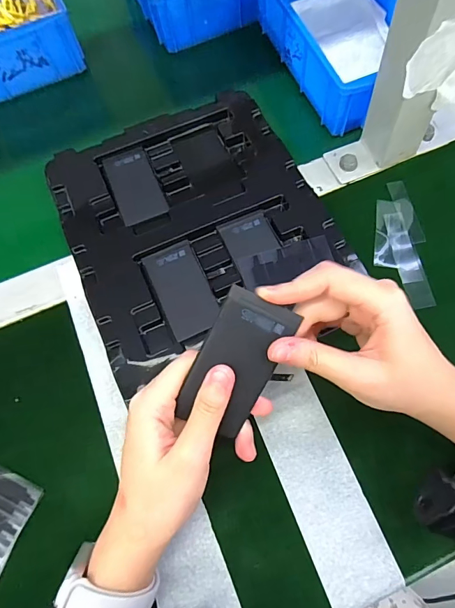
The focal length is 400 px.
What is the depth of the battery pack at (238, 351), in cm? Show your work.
Endpoints: (284, 308), (219, 436)
Real span ≈ 8.4 cm
Span in pixels = √((284 - 219)² + (436 - 308)²) = 144 px
Depth = focal length × real span / span in pixels = 400 × 8.4 / 144 = 23.3 cm
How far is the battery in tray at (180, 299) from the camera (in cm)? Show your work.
Endpoints: (155, 253), (197, 342)
Real span ≈ 8.4 cm
Span in pixels = √((197 - 155)² + (342 - 253)²) = 98 px
Depth = focal length × real span / span in pixels = 400 × 8.4 / 98 = 34.3 cm
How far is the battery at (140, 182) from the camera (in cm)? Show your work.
Endpoints: (122, 153), (148, 221)
Real span ≈ 7.0 cm
Span in pixels = √((148 - 122)² + (221 - 153)²) = 73 px
Depth = focal length × real span / span in pixels = 400 × 7.0 / 73 = 38.4 cm
